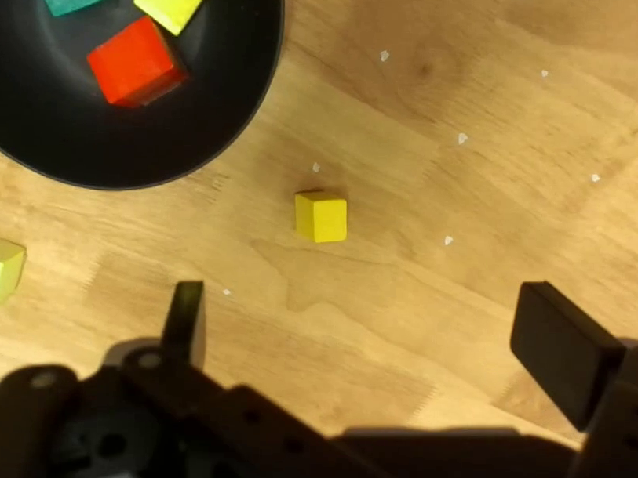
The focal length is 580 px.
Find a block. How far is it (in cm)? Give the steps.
Pixel: (320, 219)
Opposite edges: (294, 217), (347, 217)
Apparent span = 347 − 294 = 53 px
True span ≈ 3.4 cm
Distance = focal length × true span / apparent span = 580 × 3.4 / 53 = 37.2 cm
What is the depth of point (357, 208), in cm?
37.8
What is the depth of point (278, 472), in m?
0.08
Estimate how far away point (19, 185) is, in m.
0.36
